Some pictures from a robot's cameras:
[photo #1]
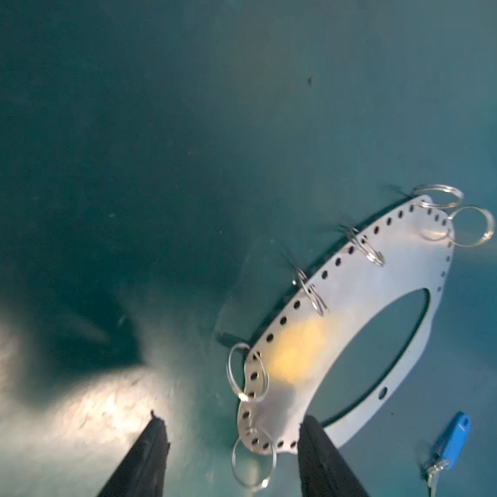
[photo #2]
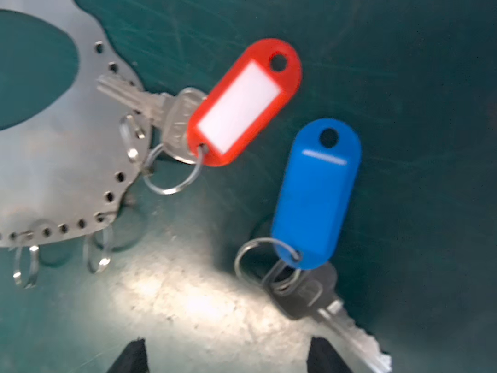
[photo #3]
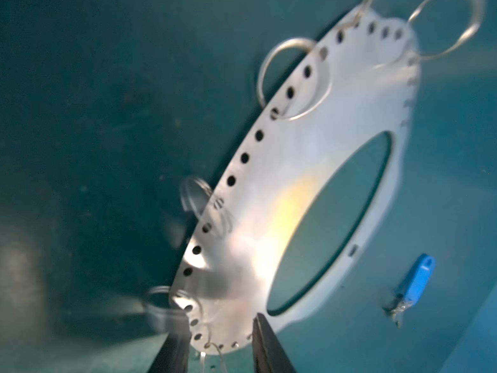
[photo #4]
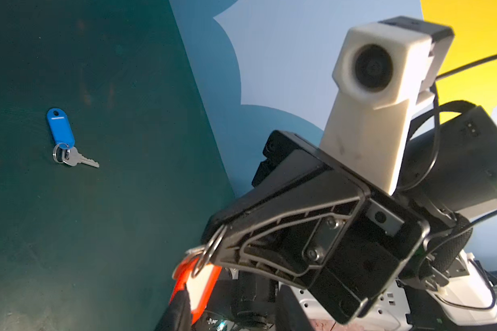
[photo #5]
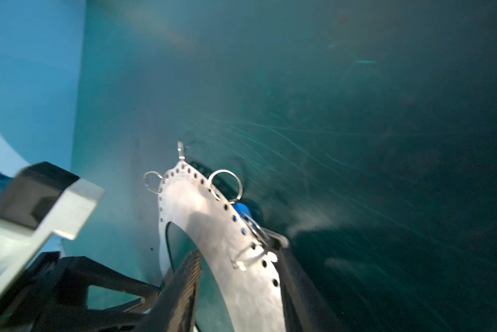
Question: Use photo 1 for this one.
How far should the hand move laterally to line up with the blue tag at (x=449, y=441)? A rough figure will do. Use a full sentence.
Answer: The lateral move that lines the hand up with the blue tag at (x=449, y=441) is 20 centimeters right.

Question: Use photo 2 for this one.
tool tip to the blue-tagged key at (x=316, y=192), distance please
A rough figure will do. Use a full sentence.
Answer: The straight-line distance between the gripper tips and the blue-tagged key at (x=316, y=192) is 6 centimeters.

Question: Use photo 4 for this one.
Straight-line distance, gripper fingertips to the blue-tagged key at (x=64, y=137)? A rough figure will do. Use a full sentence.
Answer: The blue-tagged key at (x=64, y=137) lies roughly 31 centimeters from the fingertips.

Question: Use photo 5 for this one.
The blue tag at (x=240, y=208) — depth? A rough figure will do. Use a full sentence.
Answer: The estimated depth of the blue tag at (x=240, y=208) from the camera is 12 centimeters.

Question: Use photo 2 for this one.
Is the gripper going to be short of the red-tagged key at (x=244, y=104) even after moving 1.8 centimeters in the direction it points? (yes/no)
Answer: Yes.

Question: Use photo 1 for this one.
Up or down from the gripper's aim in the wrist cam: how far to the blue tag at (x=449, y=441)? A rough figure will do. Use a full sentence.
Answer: In the eye-in-hand camera, the up/down gap between the gripper's aim and the blue tag at (x=449, y=441) is 16 centimeters down.

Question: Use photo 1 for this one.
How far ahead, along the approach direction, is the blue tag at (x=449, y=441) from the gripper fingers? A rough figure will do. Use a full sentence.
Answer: The axial distance from the jaws to the blue tag at (x=449, y=441) is 10 centimeters.

